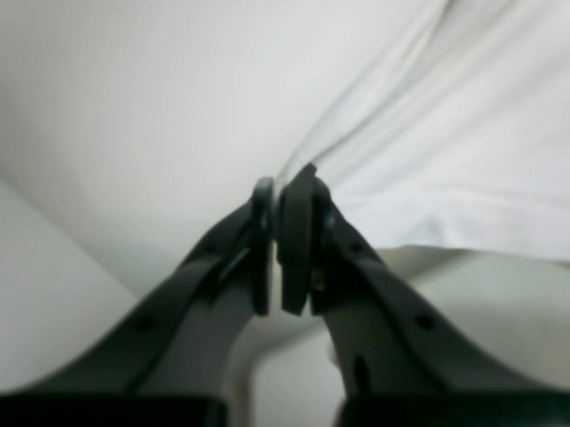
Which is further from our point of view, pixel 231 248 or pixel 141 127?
pixel 141 127

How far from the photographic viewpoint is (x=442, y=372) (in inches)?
2.05

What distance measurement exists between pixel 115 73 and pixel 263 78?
202 millimetres

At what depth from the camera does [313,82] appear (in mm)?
436

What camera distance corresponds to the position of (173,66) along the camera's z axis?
43.4 cm

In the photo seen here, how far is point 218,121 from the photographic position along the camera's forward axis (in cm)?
46.2

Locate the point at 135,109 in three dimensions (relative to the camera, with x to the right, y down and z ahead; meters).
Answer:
(-0.213, -0.149, 0.463)

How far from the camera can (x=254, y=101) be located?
1.465 feet

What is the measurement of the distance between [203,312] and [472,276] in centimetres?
62.9

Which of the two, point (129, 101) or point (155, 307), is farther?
point (129, 101)

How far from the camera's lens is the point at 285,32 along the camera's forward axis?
41.5 cm

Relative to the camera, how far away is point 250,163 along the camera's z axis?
1.597ft

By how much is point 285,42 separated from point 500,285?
0.512 metres

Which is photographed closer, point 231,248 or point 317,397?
point 231,248

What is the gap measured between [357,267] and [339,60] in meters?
0.413

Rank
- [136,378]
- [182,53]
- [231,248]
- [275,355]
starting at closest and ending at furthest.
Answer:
[136,378] → [231,248] → [182,53] → [275,355]

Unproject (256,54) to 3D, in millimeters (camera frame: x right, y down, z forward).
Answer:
(-38, -209, 425)

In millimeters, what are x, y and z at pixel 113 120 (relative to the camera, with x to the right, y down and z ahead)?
(-249, -136, 470)

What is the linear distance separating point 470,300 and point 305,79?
45.3 centimetres

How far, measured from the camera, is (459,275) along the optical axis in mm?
598

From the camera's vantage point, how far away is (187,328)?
0.065 m

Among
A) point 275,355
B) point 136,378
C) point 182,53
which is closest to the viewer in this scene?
point 136,378

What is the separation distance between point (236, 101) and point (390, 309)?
430mm
